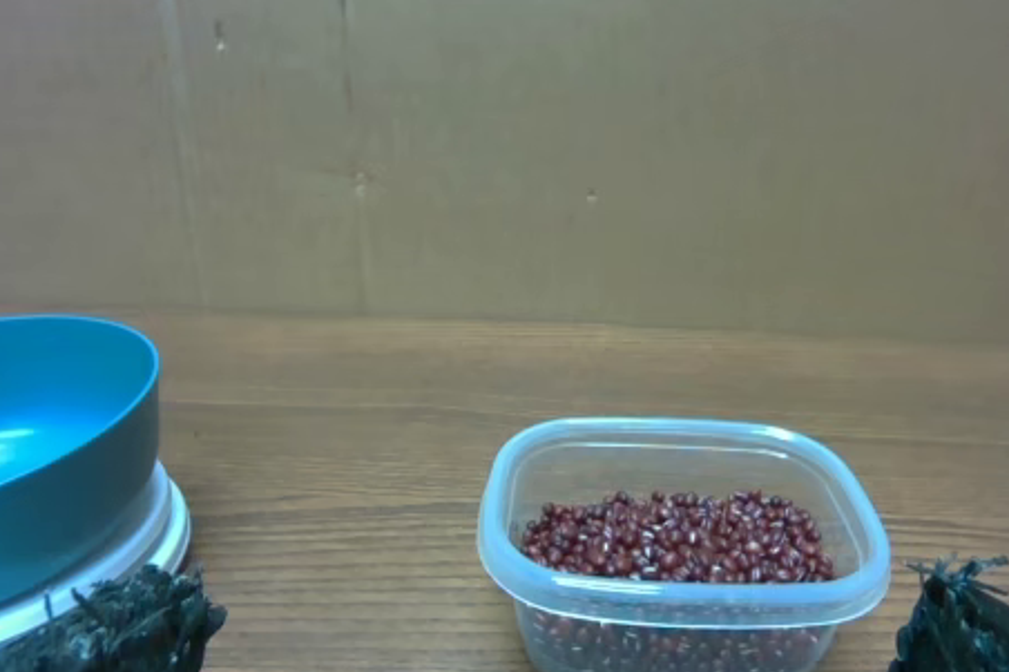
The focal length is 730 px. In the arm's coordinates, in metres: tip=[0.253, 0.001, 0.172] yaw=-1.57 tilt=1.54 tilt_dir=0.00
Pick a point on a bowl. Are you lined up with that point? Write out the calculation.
Bowl: at (5, 405)
Spot straight below the gripper: below the image
Gap right in the image ≈ -0.282 m
Gap up in the image ≈ 0.242 m
Image right, in the arm's axes = (cos(yaw), sin(yaw)) = (cos(-1.57), sin(-1.57)) = (0.001, -1.000)
Image up, in the arm's axes = (-sin(yaw), cos(yaw)) = (1.000, 0.001)
Move = gap right · image right + gap up · image up = -0.282 · (0.001, -1.000) + 0.242 · (1.000, 0.001) = (0.242, 0.282) m
Target = tip + move = (0.253, 0.001) + (0.242, 0.282) = (0.495, 0.283) m
Length of the move = √(0.242² + 0.282²) = 0.372 m
Lined up (within 0.02 m)? 0.372 ≥ 0.02, so no
